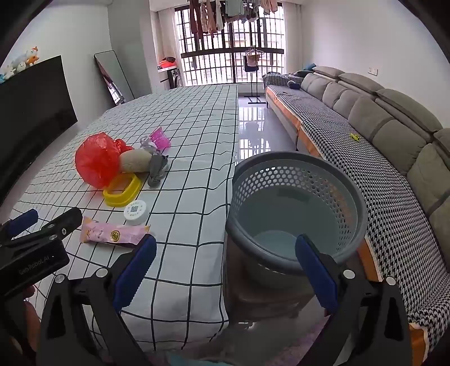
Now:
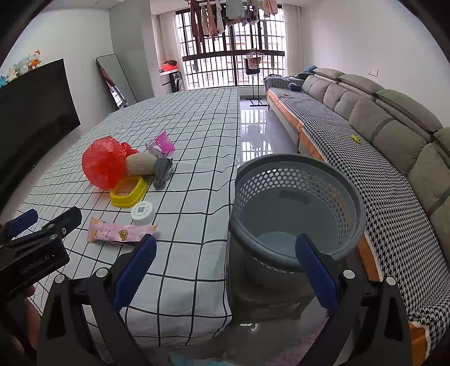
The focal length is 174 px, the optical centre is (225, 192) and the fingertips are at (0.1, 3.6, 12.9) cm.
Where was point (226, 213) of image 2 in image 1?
[222, 214]
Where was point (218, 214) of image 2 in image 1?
[215, 214]
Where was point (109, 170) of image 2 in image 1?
[103, 168]
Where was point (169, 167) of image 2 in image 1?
[164, 164]
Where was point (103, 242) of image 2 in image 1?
[96, 243]
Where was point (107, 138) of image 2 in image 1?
[100, 135]
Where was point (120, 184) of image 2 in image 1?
[114, 182]
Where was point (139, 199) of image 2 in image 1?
[133, 197]
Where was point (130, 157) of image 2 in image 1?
[124, 154]
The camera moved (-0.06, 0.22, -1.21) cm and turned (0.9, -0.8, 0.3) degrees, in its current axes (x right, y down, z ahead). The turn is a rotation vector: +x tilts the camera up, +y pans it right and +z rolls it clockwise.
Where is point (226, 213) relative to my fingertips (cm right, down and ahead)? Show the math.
Same point in image 1: (222, 214)
Lens distortion: small
With the camera's turn undone = (222, 214) rotated by (-0.9, 0.8, -0.3) degrees = (225, 217)
Shift in y = 217 - 213 = 4 px, too small to triangulate
Estimated depth: about 21.3 cm
Right of the camera = (x - centre x) * depth / focal length = (226 - 225) * 21.3 / 174 = 0.1 cm
Down from the camera = (y - centre y) * depth / focal length = (213 - 192) * 21.3 / 174 = 2.6 cm
From the fingertips = (right, down, depth) - fingertips = (0.1, 2.6, 21.3) - (0.1, 3.6, 12.9) = (0.0, -1.0, 8.4) cm
If I closed now, would that point be between the fingertips? no
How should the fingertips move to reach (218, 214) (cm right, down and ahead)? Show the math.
Same point in image 1: (215, 214)
Lens distortion: small
With the camera's turn undone = (215, 214) rotated by (-0.9, 0.8, -0.3) degrees = (218, 217)
Shift in y = 217 - 214 = 3 px, too small to triangulate
Estimated depth: about 22.0 cm
Right of the camera = (x - centre x) * depth / focal length = (218 - 225) * 22.0 / 174 = -0.9 cm
Down from the camera = (y - centre y) * depth / focal length = (214 - 192) * 22.0 / 174 = 2.8 cm
From the fingertips = (right, down, depth) - fingertips = (-0.9, 2.8, 22.0) - (0.1, 3.6, 12.9) = (-1.0, -0.8, 9.1) cm
If I closed now, would that point be between the fingertips? no
